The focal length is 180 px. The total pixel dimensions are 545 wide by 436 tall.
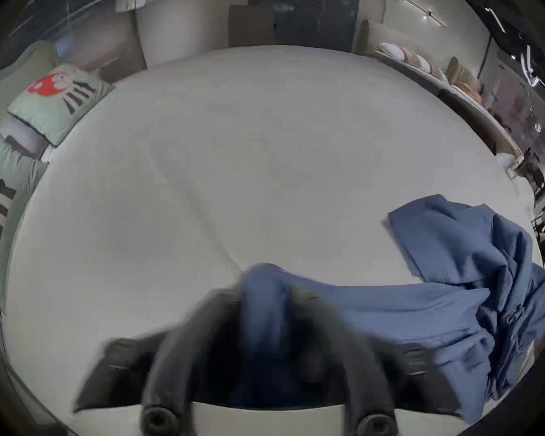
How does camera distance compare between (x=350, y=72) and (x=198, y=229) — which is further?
(x=350, y=72)

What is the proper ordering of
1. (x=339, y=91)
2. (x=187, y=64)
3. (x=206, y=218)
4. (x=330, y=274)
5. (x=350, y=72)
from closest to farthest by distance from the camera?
(x=330, y=274) → (x=206, y=218) → (x=339, y=91) → (x=350, y=72) → (x=187, y=64)

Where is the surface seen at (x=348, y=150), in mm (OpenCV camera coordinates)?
(88, -77, 186)

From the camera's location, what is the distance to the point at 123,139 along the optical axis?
0.688 ft

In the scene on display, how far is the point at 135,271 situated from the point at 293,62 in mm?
606

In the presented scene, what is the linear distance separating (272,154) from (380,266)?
146 millimetres

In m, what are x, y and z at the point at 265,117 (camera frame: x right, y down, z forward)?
(-0.010, -0.133, 0.216)

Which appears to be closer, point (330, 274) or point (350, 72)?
point (330, 274)

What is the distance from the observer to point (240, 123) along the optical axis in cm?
21.0

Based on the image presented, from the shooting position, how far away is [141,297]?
0.107 m

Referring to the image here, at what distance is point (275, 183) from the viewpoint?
159mm

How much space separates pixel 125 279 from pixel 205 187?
0.362ft

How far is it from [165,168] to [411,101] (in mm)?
575

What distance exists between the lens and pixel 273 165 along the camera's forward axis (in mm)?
170

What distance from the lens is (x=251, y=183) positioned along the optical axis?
6.26 inches

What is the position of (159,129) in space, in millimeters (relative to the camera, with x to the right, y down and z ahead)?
(-169, -130, 213)

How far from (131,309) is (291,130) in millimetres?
243

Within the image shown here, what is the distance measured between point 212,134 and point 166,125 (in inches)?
3.70

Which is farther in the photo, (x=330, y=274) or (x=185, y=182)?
(x=185, y=182)

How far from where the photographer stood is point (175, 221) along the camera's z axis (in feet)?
0.458

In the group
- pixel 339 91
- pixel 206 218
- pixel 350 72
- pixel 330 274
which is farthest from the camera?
pixel 350 72

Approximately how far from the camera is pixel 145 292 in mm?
109

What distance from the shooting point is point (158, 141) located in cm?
19.7
